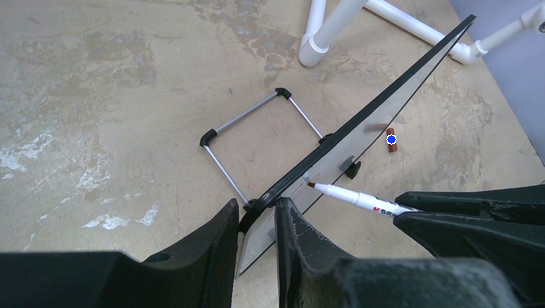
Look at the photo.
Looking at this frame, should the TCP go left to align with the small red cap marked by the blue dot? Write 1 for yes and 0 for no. 0
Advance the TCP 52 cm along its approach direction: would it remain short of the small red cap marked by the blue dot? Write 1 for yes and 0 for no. 0
